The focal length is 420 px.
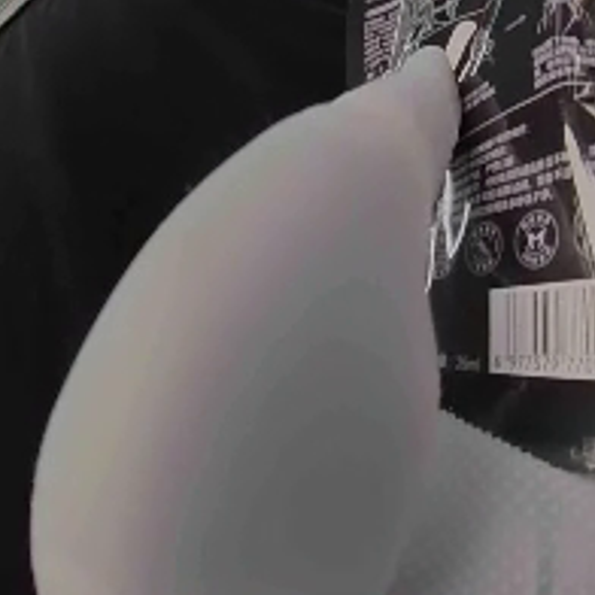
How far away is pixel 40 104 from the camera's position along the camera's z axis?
0.82m

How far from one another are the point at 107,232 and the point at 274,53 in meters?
0.43

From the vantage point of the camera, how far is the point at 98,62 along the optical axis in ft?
2.74

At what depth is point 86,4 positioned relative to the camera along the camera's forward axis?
0.92 meters

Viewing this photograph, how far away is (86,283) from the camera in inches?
26.08

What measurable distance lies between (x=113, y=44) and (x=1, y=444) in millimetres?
735

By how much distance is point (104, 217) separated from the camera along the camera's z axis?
0.70m

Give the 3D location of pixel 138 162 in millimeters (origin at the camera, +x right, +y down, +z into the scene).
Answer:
(-305, -194, 728)

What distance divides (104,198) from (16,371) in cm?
29.7

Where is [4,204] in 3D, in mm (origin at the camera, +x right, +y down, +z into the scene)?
(-621, -125, 739)

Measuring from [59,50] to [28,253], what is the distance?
0.49m

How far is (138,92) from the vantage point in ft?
2.58

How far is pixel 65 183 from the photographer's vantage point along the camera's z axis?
28.90 inches

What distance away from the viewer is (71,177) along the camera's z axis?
0.74 meters

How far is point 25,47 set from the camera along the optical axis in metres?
0.91

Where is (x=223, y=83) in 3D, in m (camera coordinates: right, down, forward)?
(-0.153, -0.337, 0.765)

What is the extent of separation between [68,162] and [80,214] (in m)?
0.12
